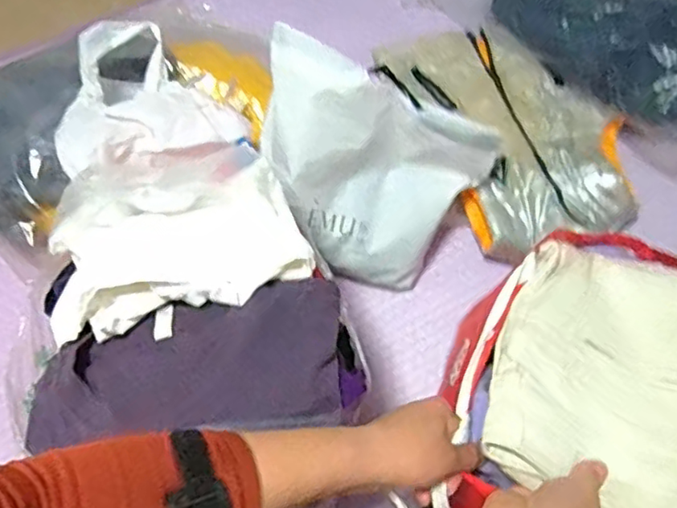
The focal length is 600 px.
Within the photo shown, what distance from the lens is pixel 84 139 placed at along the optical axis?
0.711 m

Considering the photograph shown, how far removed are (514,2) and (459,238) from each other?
0.396 m

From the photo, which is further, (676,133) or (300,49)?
(676,133)

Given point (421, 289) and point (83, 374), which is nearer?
point (83, 374)

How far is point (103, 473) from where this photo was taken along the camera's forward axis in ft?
1.114

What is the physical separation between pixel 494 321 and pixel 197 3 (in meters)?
0.818

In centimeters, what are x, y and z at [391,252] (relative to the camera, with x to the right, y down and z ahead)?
(7.1, -0.2, 80.1)

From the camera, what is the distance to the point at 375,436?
419 millimetres

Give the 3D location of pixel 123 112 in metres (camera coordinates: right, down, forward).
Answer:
(-0.265, -0.175, 0.735)

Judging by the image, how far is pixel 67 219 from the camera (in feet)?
1.893

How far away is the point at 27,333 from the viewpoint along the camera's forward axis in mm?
588

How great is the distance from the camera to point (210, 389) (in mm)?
497

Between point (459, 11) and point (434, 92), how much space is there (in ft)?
0.620

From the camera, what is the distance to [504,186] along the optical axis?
0.862 meters

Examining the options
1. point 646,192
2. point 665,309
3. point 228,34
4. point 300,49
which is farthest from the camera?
point 646,192

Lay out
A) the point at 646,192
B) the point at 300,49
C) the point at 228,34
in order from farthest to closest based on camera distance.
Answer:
the point at 646,192 > the point at 228,34 > the point at 300,49

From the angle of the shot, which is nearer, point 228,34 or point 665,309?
point 665,309

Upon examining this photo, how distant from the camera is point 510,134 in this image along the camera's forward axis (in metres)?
0.889

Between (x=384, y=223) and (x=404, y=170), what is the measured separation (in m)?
0.077

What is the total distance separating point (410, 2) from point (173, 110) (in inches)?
19.85

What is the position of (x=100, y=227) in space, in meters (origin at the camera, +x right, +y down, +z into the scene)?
(-0.230, -0.025, 0.578)

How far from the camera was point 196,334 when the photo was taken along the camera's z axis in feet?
1.715

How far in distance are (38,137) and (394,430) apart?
23.97 inches
